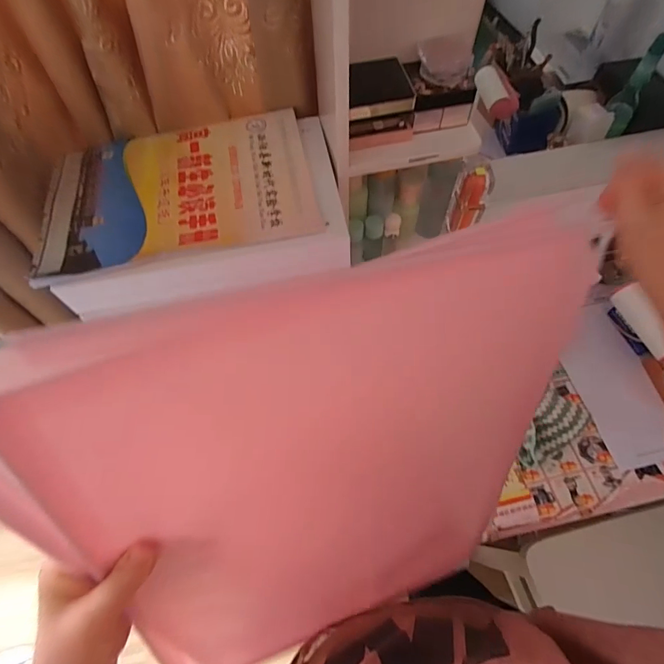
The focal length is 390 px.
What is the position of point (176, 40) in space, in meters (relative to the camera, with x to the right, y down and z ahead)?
(-0.148, -0.276, 0.367)

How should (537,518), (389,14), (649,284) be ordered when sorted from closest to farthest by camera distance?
(649,284)
(389,14)
(537,518)

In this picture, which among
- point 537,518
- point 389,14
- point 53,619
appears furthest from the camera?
point 537,518

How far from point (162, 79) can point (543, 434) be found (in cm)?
63.1

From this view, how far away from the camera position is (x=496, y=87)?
0.764 meters

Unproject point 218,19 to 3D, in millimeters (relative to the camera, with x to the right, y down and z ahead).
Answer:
(-112, -307, 381)

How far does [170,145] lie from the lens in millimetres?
448

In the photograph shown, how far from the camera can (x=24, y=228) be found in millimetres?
401

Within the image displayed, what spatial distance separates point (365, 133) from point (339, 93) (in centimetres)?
8.2

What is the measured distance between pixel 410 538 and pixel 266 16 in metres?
0.534

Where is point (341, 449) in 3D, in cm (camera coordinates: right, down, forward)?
(0.8, 10.6, 35.5)

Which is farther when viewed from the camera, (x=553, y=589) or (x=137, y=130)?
(x=553, y=589)

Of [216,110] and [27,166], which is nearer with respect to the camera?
[27,166]

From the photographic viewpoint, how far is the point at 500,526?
521mm

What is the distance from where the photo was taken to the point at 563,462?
561 millimetres

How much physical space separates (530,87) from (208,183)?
683 millimetres

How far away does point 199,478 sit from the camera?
26.4 cm

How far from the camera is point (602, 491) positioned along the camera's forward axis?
0.539 metres

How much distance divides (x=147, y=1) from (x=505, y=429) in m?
0.481

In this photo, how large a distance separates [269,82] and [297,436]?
15.20 inches

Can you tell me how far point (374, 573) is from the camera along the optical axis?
1.375ft

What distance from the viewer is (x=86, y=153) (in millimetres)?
460
